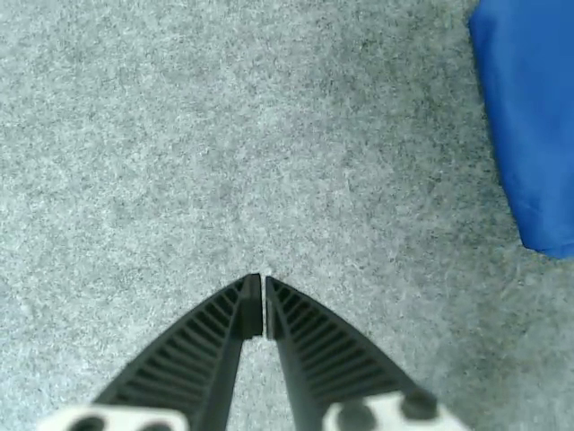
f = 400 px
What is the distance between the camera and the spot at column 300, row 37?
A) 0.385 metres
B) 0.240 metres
B
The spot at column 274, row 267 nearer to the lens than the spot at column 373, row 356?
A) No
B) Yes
A
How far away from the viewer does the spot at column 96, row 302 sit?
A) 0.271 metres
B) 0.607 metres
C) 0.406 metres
A
